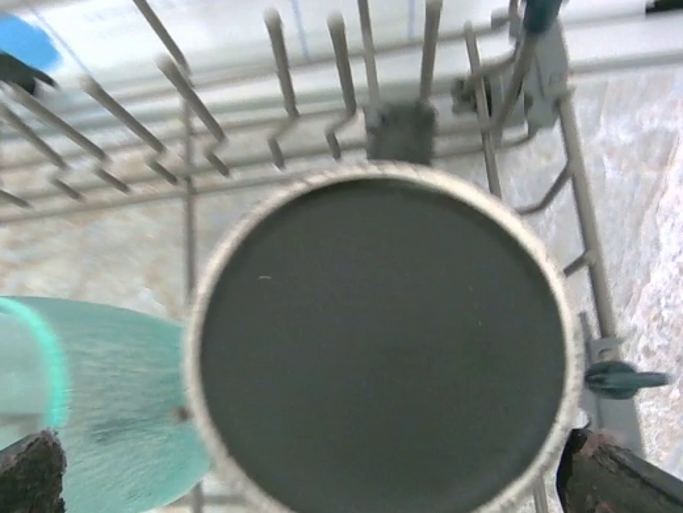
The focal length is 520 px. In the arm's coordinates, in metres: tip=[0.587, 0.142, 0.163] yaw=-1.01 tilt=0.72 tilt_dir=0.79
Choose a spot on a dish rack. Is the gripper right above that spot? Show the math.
Dish rack: pixel (536, 94)
Spot straight below the gripper: (315, 455)
Error right in the picture ~ 0.064 m
Error up in the picture ~ 0.108 m
Picture right, in the arm's axes = (cos(yaw), sin(yaw)) = (cos(-1.01), sin(-1.01)) = (0.532, -0.847)
Picture up, in the arm's axes = (-sin(yaw), cos(yaw)) = (0.847, 0.532)
Move = error right * picture right + error up * picture up = 0.064 * (0.532, -0.847) + 0.108 * (0.847, 0.532) = (0.126, 0.003) m
New position = tip + move = (0.587, 0.142) + (0.126, 0.003) = (0.713, 0.145) m
Length of the move = sqrt(0.126**2 + 0.003**2) = 0.126 m
Lined up (within 0.02 m)? 0.126 >= 0.02, so no
